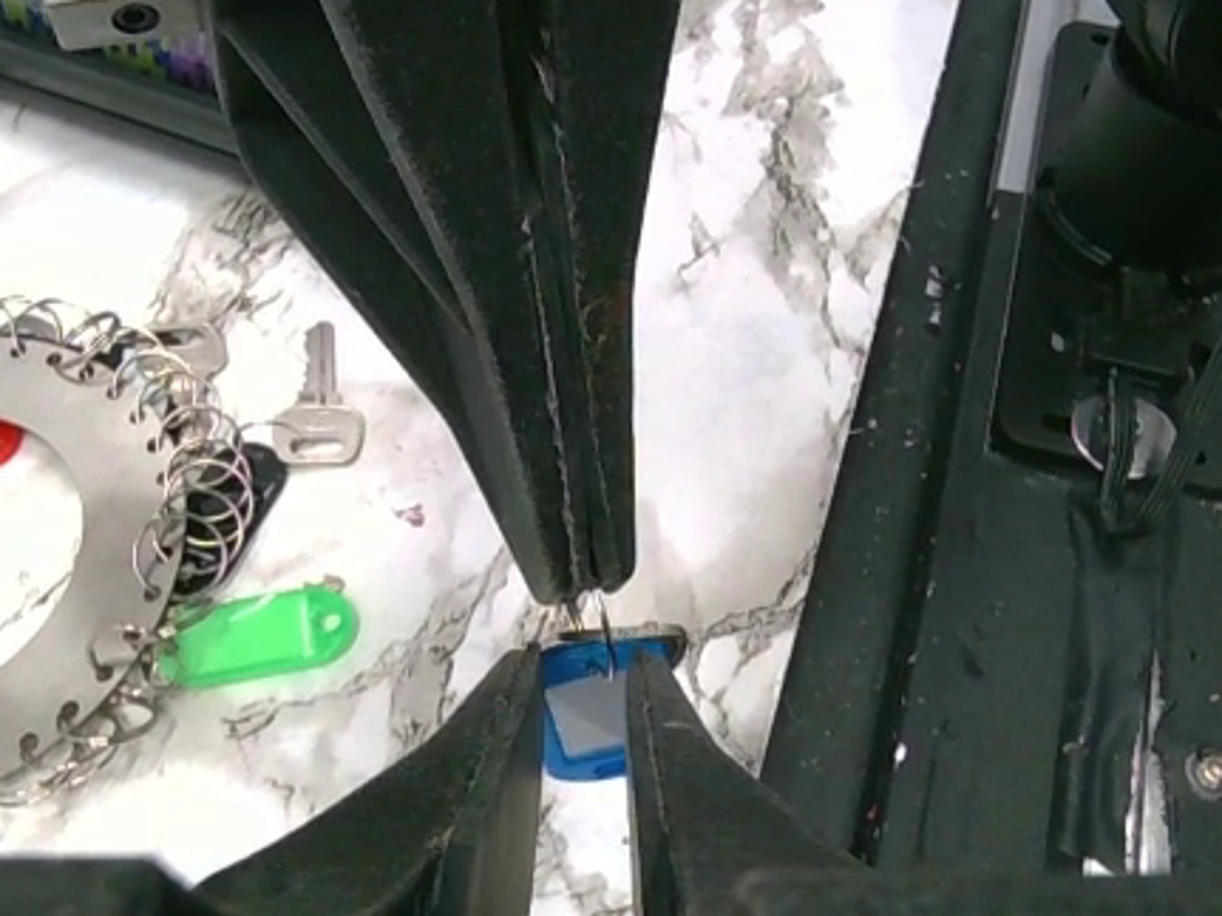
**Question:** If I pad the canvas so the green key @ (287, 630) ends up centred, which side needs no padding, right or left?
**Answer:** right

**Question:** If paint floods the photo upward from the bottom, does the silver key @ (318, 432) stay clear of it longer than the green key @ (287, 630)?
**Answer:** yes

